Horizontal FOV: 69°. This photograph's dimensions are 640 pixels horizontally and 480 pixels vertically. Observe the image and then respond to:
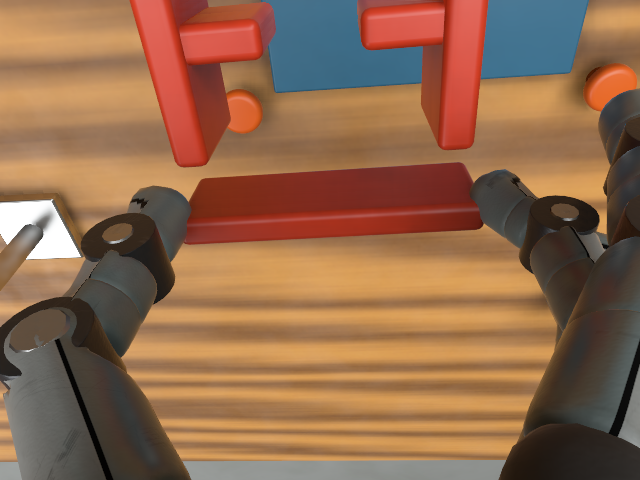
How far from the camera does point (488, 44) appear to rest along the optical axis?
27.1cm

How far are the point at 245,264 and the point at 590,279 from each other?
35.4cm

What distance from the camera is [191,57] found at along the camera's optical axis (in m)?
0.096

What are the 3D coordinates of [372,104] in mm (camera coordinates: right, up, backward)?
(35, 89, -309)

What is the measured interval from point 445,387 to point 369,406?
0.089 metres

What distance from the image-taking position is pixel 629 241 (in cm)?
6.4

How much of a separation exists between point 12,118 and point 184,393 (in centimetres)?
33.6

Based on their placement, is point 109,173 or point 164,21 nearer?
point 164,21

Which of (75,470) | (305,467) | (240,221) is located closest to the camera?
(75,470)

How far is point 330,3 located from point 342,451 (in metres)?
0.529

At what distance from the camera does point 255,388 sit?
0.520 metres

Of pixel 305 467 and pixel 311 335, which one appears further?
pixel 305 467

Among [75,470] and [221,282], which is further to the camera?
[221,282]

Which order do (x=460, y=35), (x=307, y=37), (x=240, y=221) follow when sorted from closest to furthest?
1. (x=460, y=35)
2. (x=240, y=221)
3. (x=307, y=37)

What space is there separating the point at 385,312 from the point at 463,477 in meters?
2.164

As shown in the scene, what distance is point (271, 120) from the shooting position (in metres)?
0.318

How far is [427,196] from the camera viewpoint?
0.118m

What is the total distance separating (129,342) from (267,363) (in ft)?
1.347

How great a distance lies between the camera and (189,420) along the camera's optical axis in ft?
1.861

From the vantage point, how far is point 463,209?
0.373 ft

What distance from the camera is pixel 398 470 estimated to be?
219.7 cm

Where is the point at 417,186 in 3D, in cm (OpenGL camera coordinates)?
(2.6, 1.4, -12.3)

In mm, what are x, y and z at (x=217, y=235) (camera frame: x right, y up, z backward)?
(-26, 1, -120)
